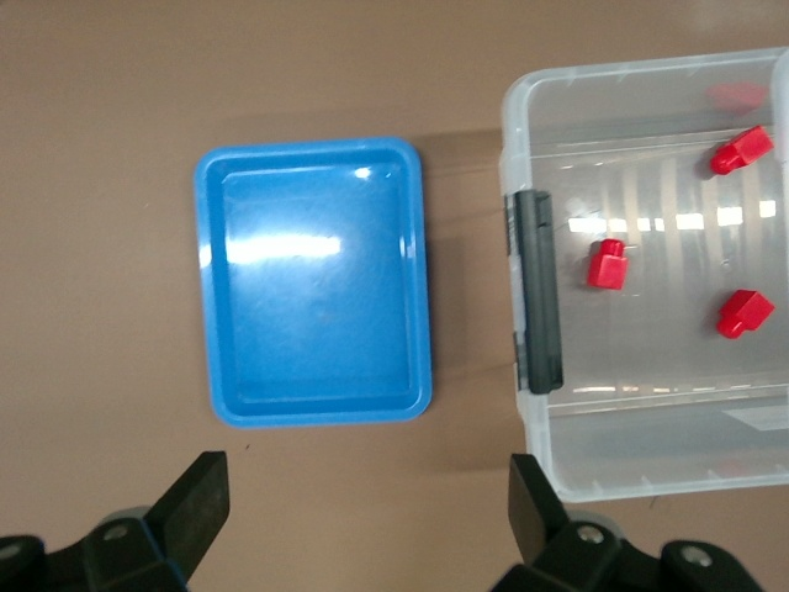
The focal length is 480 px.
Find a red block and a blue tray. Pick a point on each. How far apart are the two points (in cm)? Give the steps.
Red block: at (746, 308), depth ≈ 54.8 cm
Blue tray: at (311, 228), depth ≈ 59.1 cm
Gap across the image ≈ 52.0 cm
Depth gap = 59.1 - 54.8 = 4.3 cm
Straight-line distance = √(gap across the image² + depth gap²) = √(52.0² + 4.3²) = 52.2 cm
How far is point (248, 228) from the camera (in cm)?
59.1
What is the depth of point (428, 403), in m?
0.583
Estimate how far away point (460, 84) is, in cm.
58.4
